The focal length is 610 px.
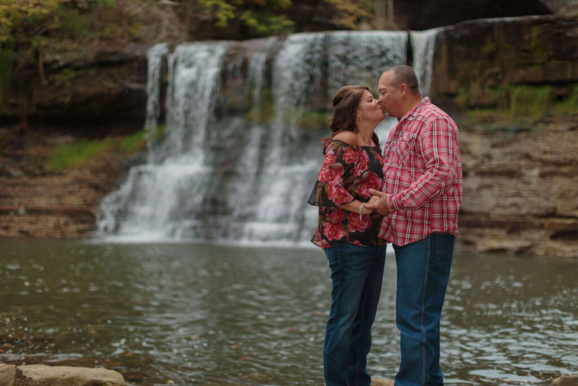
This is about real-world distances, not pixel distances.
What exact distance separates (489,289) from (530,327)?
7.63 feet

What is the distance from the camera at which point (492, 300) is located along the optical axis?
24.9 feet

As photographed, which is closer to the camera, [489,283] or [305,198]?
[489,283]

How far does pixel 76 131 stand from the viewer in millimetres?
21141

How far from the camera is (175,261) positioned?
36.2 feet

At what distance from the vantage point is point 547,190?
1415 centimetres

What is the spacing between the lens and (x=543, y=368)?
4707mm

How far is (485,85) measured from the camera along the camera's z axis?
15.8 meters

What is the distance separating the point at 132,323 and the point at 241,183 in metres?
11.6

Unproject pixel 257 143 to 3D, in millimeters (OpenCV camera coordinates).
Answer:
(-970, -1537, 18922)

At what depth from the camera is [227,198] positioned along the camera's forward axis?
17.4m

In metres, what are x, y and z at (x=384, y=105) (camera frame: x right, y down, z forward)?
(0.55, -0.51, 3.53)

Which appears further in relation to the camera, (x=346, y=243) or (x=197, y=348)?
(x=197, y=348)

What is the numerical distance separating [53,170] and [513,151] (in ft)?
44.8

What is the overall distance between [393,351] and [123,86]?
16655 mm

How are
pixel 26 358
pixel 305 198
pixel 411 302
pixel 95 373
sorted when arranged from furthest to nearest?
pixel 305 198 → pixel 26 358 → pixel 95 373 → pixel 411 302

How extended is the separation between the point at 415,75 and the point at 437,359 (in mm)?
1616

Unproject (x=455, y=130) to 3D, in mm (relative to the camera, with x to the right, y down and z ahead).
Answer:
(929, -349, 3404)

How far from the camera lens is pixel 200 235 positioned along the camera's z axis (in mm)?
16266

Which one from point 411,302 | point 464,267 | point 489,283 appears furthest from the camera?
point 464,267

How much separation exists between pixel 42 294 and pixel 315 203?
5.44 m

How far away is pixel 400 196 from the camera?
325 centimetres

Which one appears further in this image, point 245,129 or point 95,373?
point 245,129
